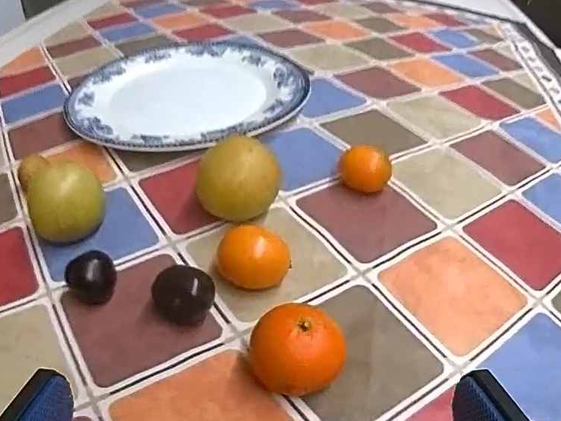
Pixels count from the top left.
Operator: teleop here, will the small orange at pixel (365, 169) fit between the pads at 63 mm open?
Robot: yep
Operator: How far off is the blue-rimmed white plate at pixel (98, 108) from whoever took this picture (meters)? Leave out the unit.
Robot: 0.38
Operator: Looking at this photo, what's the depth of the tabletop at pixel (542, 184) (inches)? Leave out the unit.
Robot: 13
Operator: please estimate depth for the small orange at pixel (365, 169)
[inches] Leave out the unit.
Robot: 11
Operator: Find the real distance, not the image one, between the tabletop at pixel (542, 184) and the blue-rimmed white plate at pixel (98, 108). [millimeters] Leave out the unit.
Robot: 376
